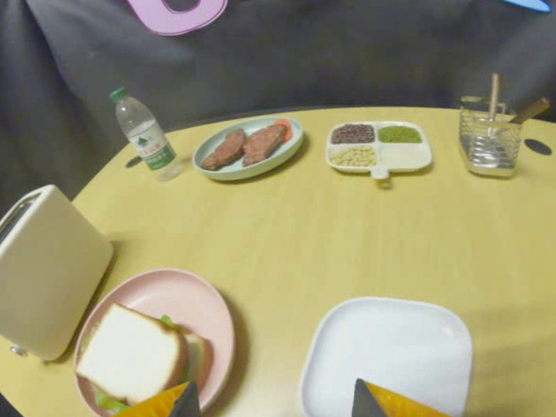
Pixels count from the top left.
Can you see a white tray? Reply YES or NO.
YES
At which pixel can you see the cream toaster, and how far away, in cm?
(x=36, y=270), 29.2 centimetres
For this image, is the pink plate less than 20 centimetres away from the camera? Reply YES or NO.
NO
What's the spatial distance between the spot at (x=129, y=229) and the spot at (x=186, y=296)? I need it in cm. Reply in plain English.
Close to 24.3 centimetres.
